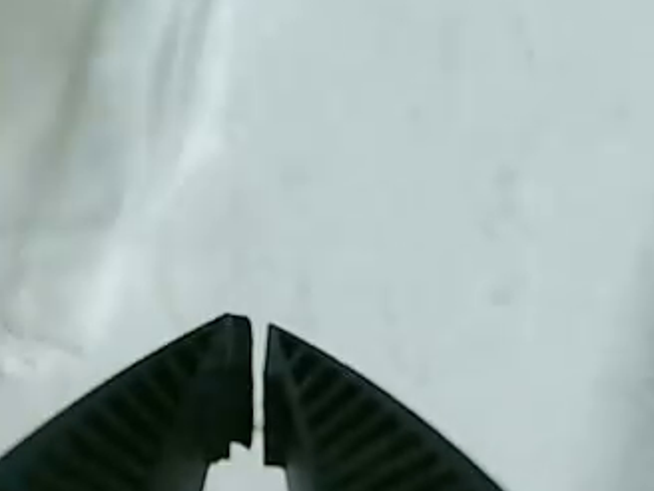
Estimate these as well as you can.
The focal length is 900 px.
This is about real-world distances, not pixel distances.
Input: Please determine how far apart point (150, 0) and point (507, 428) are.
Output: 5.5 inches
Input: Looking at this photo, what's the depth of point (176, 206)?
Output: 8.7 inches
Input: Judging from the image, how far is point (433, 106) from point (176, 206)?
Output: 2.8 inches
Input: What's the distance to point (150, 0) from the camera position?
Output: 8.8 inches
Input: What's the distance from my viewpoint to point (124, 256)?
Output: 8.6 inches
